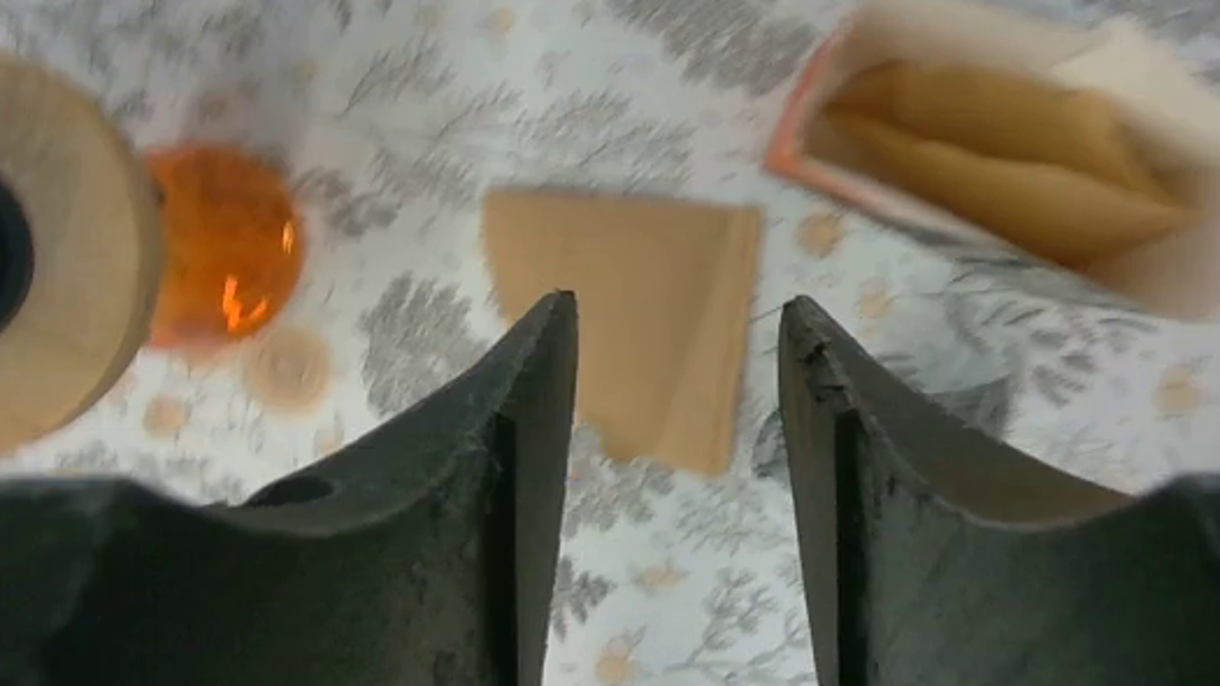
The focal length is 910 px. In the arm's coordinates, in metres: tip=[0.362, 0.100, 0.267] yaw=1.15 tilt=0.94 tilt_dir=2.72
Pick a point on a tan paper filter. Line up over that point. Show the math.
Tan paper filter: at (658, 270)
Going straight down, the gripper lands at: (683, 284)
Error right in the image ≈ -0.011 m
Error up in the image ≈ 0.006 m
Image right, in the arm's axes = (cos(yaw), sin(yaw)) = (cos(1.15), sin(1.15)) = (0.408, 0.913)
Image up, in the arm's axes = (-sin(yaw), cos(yaw)) = (-0.913, 0.408)
Move = error right × image right + error up × image up = -0.011 × (0.408, 0.913) + 0.006 × (-0.913, 0.408) = (-0.010, -0.008) m
New position = tip + move = (0.362, 0.100) + (-0.010, -0.008) = (0.352, 0.092) m
Distance to move = √((-0.010)² + (-0.008)²) = 0.013 m
Lined up to begin with (within 0.02 m)? 0.013 < 0.02, so yes
